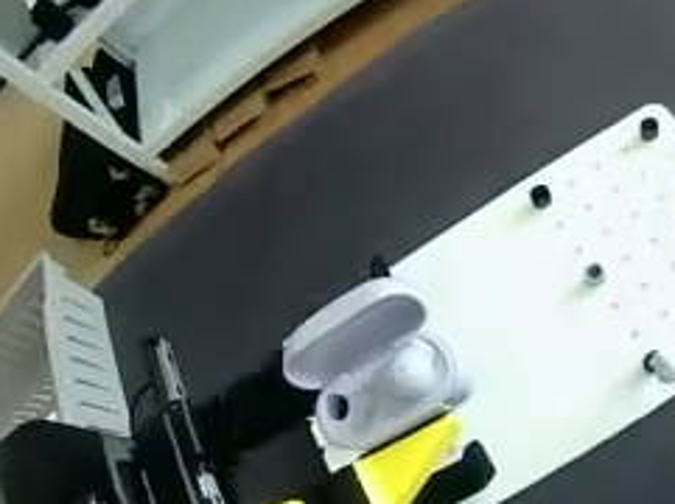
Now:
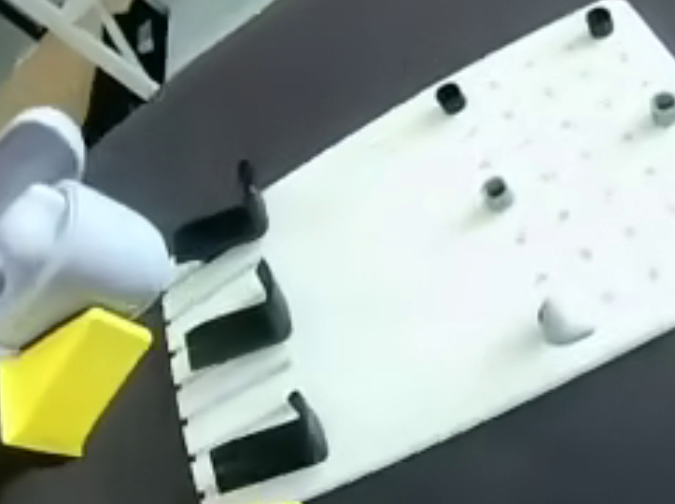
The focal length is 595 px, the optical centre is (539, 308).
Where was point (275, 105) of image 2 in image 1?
[364, 195]
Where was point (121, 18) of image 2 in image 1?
[89, 73]
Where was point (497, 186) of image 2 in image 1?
[595, 269]
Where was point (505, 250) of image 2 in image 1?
[605, 314]
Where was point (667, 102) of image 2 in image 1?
out of view
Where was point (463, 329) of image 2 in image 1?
[581, 377]
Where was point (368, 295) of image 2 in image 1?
[497, 358]
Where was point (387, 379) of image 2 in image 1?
[525, 421]
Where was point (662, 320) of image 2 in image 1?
out of view
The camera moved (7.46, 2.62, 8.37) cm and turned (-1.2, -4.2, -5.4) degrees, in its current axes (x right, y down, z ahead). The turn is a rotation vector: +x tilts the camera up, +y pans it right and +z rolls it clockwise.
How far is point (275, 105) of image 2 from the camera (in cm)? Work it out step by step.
Match in image 1: (364, 195)
Lens distortion: too large to triangulate
Estimated depth ≈ 31.8 cm
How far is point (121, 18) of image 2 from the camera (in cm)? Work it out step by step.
Match in image 1: (89, 73)
Lens distortion: too large to triangulate
Estimated depth ≈ 137.6 cm
